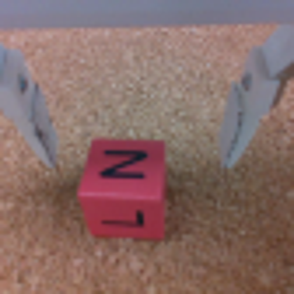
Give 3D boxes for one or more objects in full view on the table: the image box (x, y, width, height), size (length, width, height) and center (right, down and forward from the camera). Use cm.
1. red cube: [77, 140, 87, 98]; [3.6, 3.3, 3.5]; [-0.9, 2.1, 17.3] cm

